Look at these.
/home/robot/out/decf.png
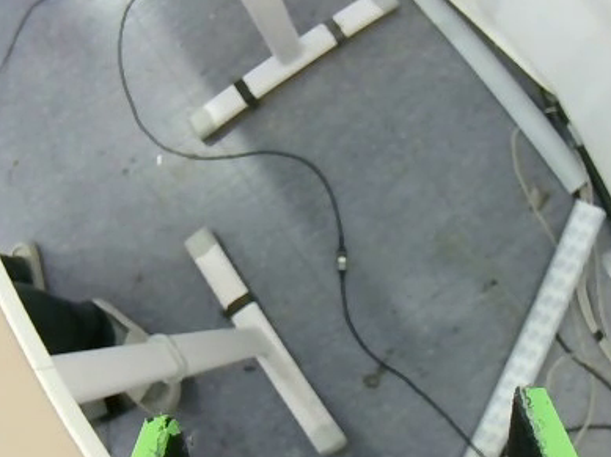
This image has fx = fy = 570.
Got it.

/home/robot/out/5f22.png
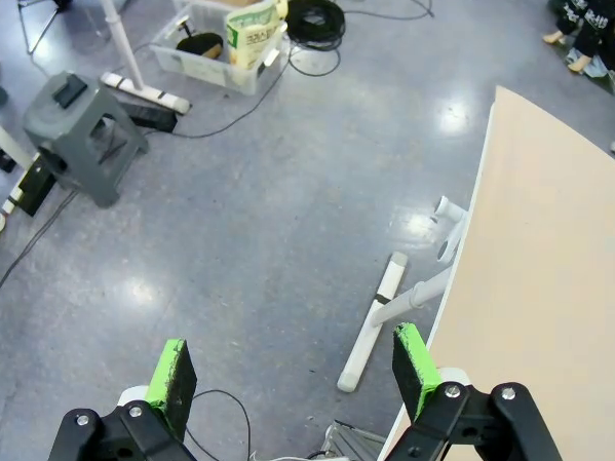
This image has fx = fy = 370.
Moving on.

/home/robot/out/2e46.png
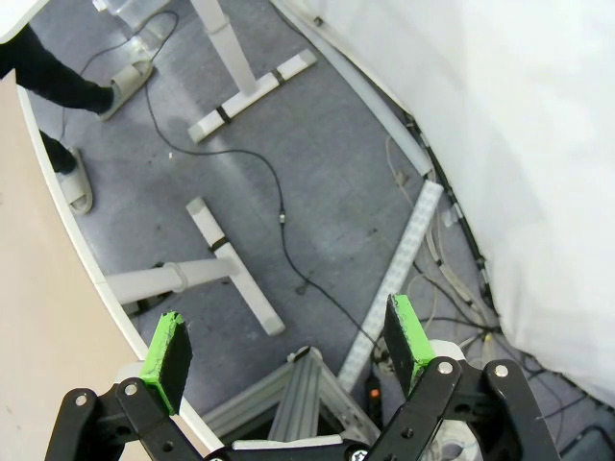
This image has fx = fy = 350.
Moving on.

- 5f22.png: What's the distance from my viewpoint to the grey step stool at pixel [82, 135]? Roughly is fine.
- Estimated at 1.1 meters.
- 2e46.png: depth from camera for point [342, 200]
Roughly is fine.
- The depth is 1.1 meters.
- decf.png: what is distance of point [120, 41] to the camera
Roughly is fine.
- It's 1.4 meters away.
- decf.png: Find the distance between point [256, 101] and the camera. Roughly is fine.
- Depth: 1.2 meters.
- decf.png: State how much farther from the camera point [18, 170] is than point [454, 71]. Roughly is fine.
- Depth difference is 0.2 meters.
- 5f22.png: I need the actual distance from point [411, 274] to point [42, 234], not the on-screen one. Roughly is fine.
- 1.5 meters
